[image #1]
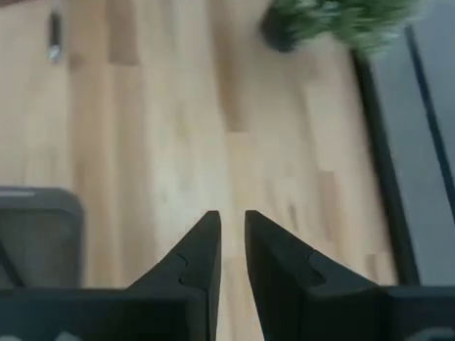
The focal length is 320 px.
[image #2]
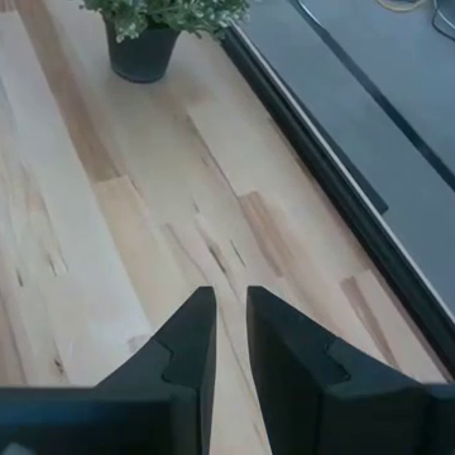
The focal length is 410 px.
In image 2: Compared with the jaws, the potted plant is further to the left in the image.
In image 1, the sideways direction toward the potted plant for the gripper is right.
